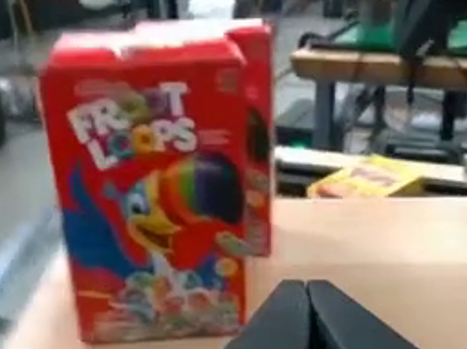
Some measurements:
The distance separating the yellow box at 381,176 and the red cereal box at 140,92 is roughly 57.2 centimeters.
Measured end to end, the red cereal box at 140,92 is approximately 12.3 centimeters.
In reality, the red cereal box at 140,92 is 6.9 centimeters wide.
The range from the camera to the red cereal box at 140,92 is 21.0 centimeters.
